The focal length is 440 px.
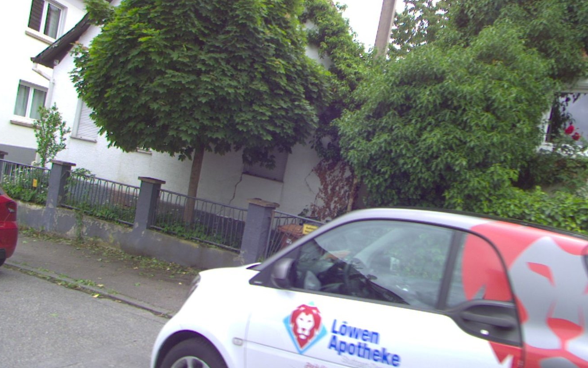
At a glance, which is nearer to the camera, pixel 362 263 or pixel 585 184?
pixel 362 263

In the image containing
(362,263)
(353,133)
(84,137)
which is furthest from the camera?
(84,137)

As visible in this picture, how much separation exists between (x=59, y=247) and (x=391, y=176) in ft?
20.4

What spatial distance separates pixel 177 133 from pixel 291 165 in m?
3.01

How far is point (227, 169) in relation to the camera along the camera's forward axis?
955cm

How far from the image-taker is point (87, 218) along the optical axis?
8.54 m

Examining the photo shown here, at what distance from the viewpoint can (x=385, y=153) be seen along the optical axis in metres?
5.34

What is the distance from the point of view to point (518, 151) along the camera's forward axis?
502cm

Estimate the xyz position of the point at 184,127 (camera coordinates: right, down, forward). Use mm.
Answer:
(-1586, -786, 6497)

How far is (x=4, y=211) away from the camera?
5.64 m

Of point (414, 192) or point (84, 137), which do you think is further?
point (84, 137)

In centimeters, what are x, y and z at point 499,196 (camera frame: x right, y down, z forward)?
(231, 13, 486)

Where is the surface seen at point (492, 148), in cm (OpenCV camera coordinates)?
(221, -38, 483)

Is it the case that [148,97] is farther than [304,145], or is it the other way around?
[304,145]

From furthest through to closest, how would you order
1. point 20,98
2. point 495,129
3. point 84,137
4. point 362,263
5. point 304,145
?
point 20,98
point 84,137
point 304,145
point 495,129
point 362,263

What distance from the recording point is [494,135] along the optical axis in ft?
15.3

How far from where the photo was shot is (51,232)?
8839mm

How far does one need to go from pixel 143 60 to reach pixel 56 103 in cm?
622

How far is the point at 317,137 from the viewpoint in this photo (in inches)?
351

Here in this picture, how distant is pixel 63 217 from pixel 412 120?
6956 millimetres

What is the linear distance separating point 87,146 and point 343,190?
636 centimetres

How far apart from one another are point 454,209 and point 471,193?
317 mm

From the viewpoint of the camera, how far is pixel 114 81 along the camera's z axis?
661cm
